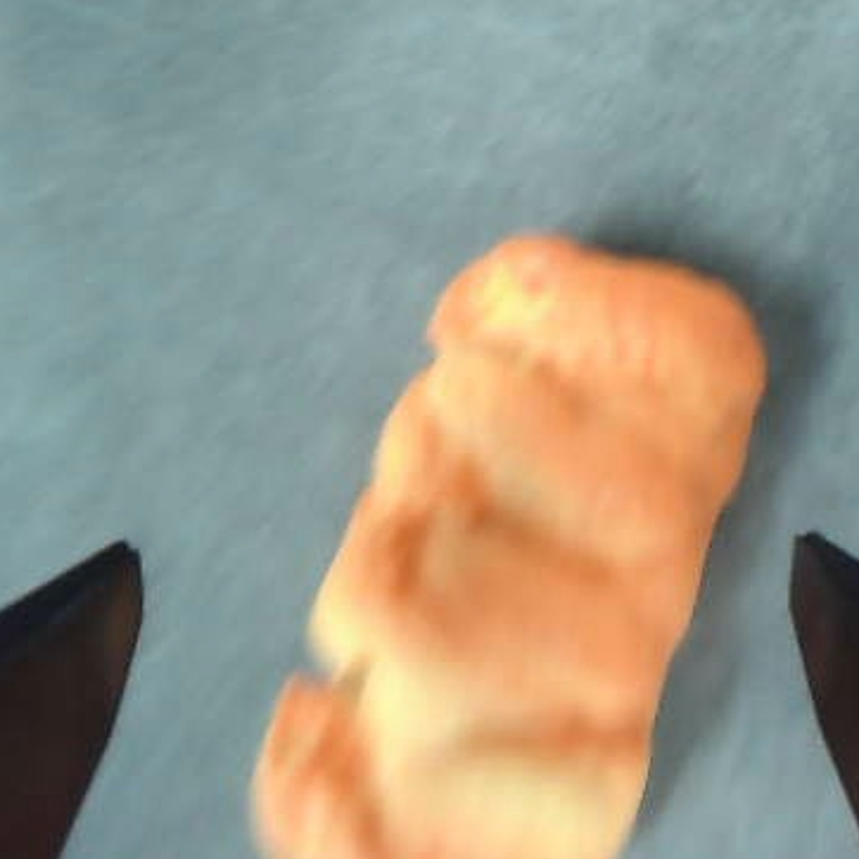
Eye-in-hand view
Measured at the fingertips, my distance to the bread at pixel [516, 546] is 1.5 inches.
